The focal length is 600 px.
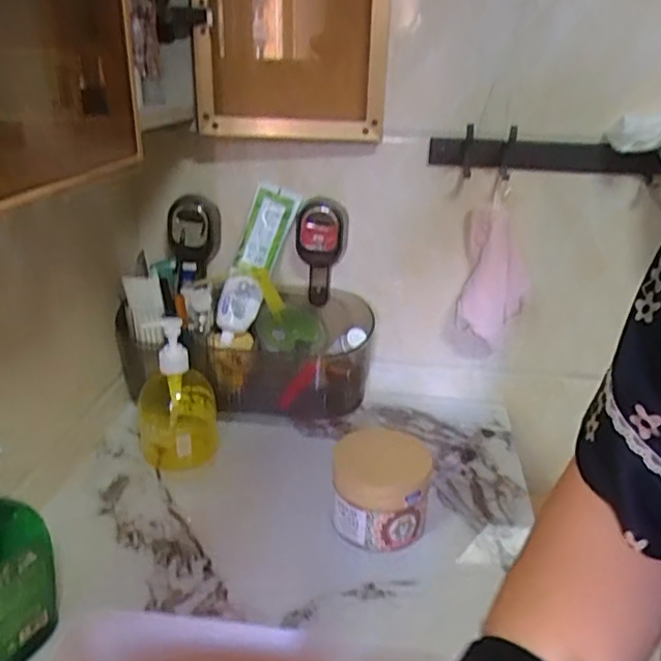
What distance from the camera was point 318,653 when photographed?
479 mm

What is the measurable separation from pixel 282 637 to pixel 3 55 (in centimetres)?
49.9

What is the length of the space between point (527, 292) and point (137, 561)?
511 millimetres

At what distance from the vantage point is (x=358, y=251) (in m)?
0.742

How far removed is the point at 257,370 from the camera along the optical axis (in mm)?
742

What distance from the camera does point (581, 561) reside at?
34.3 cm

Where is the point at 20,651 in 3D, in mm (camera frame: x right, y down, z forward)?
(-232, 239, 448)

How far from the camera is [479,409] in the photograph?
0.804 metres

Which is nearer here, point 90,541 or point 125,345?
point 90,541

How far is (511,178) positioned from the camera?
0.662m

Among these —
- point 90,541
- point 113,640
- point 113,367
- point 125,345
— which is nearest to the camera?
point 113,640

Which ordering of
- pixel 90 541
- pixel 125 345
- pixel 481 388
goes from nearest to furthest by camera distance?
1. pixel 90 541
2. pixel 125 345
3. pixel 481 388

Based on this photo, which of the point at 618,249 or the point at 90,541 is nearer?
the point at 90,541

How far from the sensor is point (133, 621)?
1.635 feet

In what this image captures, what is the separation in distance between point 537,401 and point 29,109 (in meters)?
0.663

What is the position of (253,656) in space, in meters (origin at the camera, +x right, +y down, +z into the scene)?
(-0.063, 0.268, 0.494)

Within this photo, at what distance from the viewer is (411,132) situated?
68.8 centimetres

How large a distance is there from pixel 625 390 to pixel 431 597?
0.974 feet

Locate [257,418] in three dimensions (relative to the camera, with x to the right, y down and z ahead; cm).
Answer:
(-8.9, 10.6, 73.0)

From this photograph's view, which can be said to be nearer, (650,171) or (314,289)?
(650,171)

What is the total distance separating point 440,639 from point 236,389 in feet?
1.208

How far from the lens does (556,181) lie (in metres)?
0.666

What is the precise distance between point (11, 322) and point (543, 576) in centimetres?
69.9
